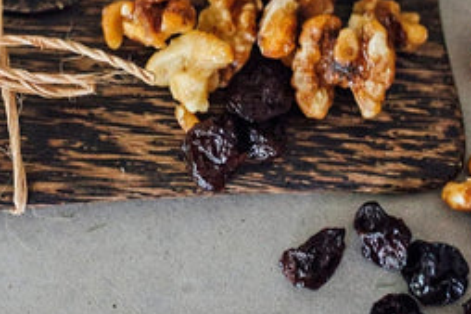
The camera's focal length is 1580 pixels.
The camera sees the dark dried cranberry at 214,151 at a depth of thirty-nine centimetres.
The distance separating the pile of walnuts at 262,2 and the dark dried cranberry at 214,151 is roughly four centimetres.
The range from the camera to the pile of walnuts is forty-one centimetres.
